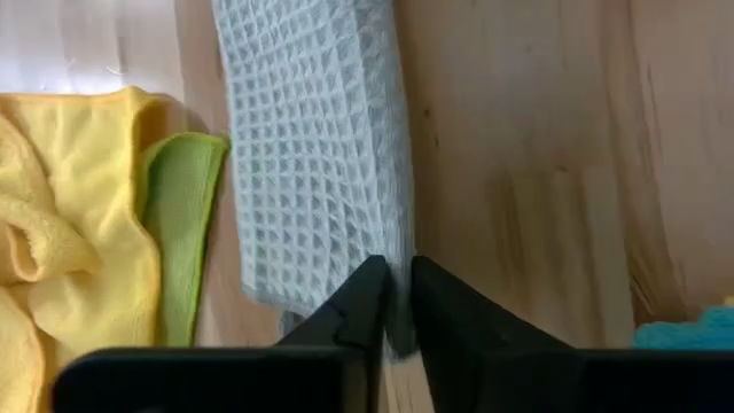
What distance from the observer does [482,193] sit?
0.133 meters

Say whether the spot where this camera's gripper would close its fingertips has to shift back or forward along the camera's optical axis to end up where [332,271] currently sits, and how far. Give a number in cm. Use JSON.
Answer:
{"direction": "forward", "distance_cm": 2.3}

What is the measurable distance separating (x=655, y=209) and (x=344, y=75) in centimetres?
10.9

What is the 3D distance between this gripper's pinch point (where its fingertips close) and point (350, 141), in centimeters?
4.8

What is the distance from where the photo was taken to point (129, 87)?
185mm

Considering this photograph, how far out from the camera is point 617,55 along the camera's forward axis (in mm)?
117

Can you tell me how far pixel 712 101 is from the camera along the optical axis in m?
0.109

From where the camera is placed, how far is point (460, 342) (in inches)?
2.58

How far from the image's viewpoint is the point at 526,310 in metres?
0.129

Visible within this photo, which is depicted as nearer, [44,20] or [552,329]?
[552,329]

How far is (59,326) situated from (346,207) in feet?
0.602

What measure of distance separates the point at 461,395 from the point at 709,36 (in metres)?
0.126

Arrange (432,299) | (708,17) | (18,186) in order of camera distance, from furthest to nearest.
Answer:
1. (18,186)
2. (708,17)
3. (432,299)

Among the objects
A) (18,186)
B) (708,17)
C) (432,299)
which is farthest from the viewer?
(18,186)

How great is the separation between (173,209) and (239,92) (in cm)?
6.7

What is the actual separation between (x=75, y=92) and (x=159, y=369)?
0.249m

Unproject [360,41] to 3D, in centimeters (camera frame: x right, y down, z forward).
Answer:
(-0.3, -5.6, 12.3)

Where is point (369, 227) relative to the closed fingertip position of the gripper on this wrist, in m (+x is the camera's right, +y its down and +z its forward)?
(-0.010, -0.013, 0.010)

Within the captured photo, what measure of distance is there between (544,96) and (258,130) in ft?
0.361

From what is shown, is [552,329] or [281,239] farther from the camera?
[281,239]

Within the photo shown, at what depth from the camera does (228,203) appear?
0.174 m

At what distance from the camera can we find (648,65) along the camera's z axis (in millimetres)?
114

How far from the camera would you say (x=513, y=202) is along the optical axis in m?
0.130

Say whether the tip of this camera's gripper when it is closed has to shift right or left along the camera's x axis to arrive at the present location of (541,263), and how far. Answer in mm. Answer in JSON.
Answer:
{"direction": "right", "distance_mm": 49}

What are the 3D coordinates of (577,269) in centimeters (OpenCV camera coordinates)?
(6.9, 2.0, 12.3)

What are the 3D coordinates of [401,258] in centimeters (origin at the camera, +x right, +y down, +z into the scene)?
(0.9, 1.4, 10.6)

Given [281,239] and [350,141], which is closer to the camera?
[350,141]
